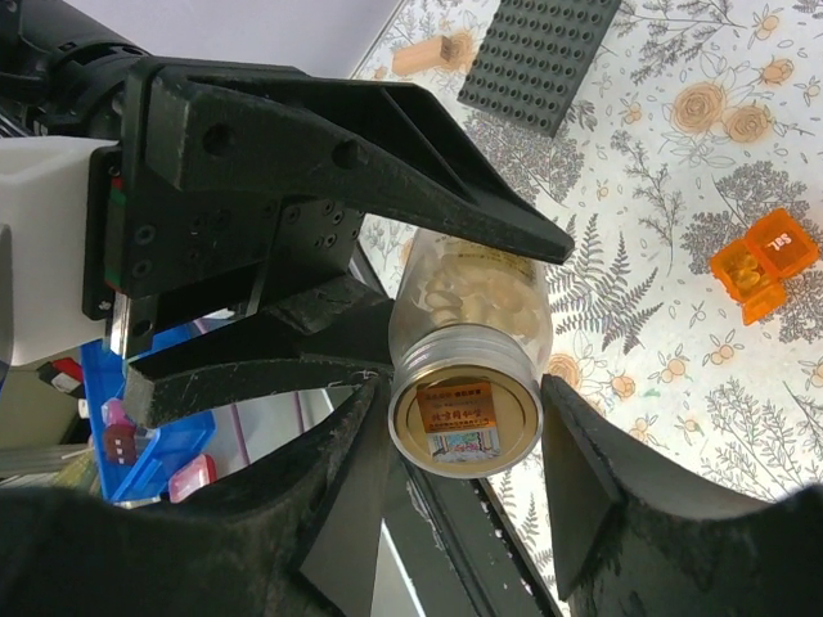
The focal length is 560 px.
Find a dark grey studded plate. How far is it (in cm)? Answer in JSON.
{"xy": [545, 32], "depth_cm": 51.1}
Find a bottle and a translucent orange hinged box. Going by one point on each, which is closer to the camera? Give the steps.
Bottle: pixel (470, 324), depth ≈ 14.8 cm
Translucent orange hinged box: pixel (765, 257), depth ≈ 36.0 cm
Compare the depths: 14.8 < 36.0
Closer: bottle
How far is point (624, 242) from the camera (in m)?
0.448
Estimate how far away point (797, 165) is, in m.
0.377
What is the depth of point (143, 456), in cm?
76.2
